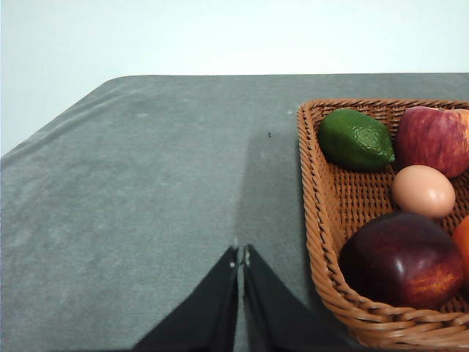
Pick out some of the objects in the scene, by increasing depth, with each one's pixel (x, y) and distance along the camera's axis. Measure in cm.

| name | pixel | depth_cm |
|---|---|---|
| red apple | [397, 258] | 18.7 |
| brown egg | [423, 190] | 27.0 |
| red apple | [438, 138] | 30.5 |
| brown wicker basket | [338, 202] | 31.8 |
| green avocado | [350, 138] | 33.8 |

